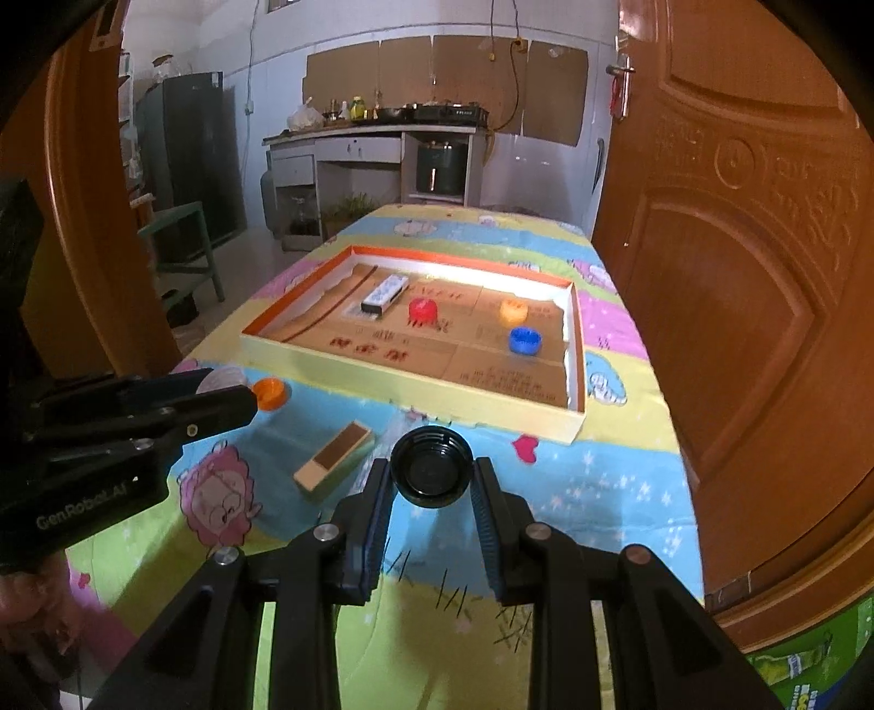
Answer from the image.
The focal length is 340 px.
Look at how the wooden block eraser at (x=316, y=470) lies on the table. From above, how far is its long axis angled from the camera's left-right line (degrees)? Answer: 55 deg
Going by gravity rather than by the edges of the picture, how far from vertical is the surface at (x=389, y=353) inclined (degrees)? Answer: 79 deg
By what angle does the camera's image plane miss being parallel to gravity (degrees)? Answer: 39 deg
